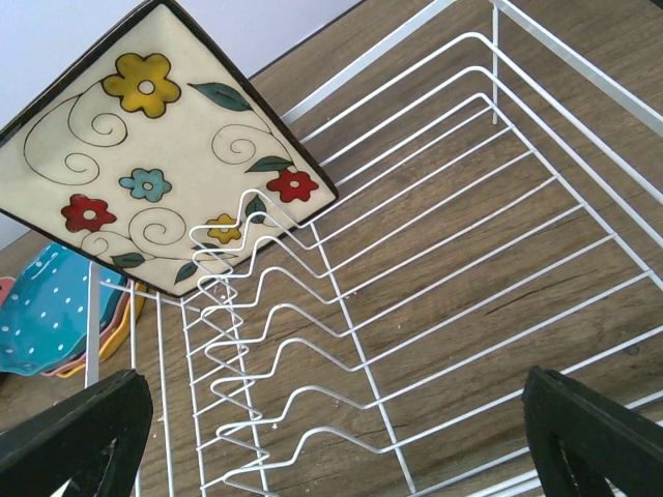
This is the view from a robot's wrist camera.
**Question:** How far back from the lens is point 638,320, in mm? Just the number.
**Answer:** 257

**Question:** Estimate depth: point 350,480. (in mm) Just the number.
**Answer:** 300

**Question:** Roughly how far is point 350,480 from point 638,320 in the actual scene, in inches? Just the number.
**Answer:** 8.9

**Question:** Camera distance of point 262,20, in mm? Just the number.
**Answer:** 567

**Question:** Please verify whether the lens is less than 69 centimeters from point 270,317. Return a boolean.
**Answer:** True

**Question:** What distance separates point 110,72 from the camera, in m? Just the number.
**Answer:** 0.260

